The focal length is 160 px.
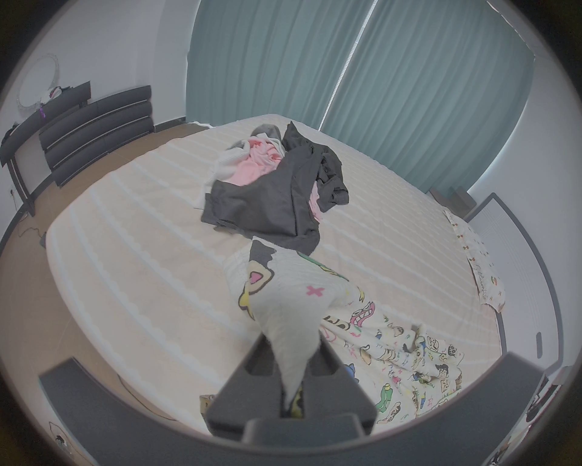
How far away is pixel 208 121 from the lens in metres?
1.489

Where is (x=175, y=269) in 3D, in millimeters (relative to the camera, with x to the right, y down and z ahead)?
(-187, 59, 221)

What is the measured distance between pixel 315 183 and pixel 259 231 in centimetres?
22.4

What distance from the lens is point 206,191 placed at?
0.317 metres

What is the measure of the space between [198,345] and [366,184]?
78.1cm

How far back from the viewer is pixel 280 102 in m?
1.184

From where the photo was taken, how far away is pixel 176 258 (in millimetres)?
231

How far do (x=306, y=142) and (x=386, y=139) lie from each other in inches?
46.51

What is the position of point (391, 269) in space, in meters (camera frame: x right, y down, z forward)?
(0.272, 0.097, 0.369)

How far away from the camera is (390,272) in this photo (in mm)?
361

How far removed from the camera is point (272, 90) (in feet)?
3.675

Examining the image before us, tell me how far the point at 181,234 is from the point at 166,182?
181mm

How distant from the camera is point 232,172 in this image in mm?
321

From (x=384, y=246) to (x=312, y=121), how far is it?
4.345ft

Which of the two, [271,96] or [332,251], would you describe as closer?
[332,251]

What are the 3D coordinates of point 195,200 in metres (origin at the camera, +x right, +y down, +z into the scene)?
(-0.212, -0.074, 0.319)

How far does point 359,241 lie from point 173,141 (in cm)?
71.7

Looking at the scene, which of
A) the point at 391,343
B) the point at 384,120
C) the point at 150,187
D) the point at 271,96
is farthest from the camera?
the point at 271,96

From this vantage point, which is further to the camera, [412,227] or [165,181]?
[412,227]

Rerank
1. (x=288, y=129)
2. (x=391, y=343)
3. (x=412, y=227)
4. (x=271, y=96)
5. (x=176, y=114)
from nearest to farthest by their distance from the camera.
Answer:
(x=391, y=343) → (x=288, y=129) → (x=412, y=227) → (x=271, y=96) → (x=176, y=114)

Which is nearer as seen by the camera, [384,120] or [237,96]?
[384,120]

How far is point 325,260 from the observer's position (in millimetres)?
326

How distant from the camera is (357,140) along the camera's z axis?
1221mm
